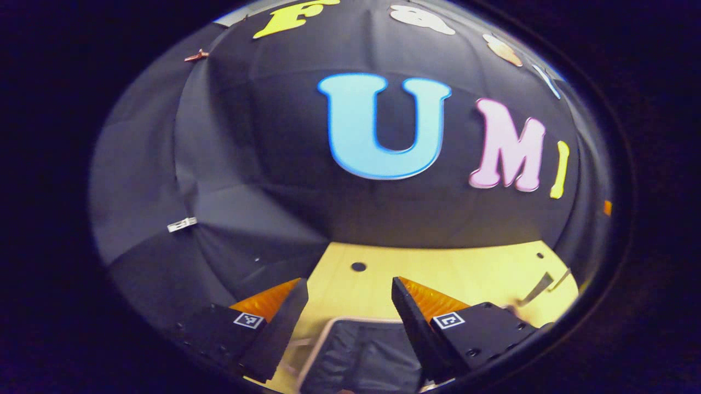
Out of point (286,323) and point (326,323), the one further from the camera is point (326,323).
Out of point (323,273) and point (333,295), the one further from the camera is point (323,273).
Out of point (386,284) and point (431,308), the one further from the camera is point (386,284).
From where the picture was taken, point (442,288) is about 14.1 inches away.
